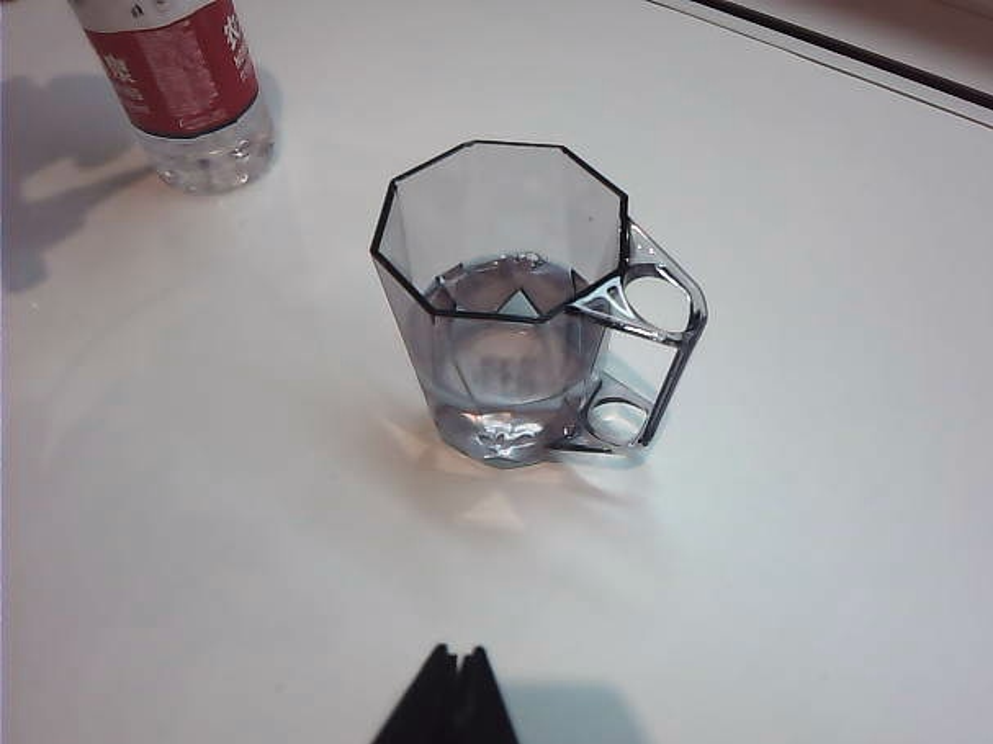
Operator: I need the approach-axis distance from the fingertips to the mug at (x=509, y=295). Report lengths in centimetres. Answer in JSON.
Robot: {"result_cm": 19}
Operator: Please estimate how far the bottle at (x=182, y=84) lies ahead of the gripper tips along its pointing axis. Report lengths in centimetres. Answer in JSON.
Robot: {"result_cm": 28}
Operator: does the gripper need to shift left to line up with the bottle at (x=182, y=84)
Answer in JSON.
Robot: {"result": true}
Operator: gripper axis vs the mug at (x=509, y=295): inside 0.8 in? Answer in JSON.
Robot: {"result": false}
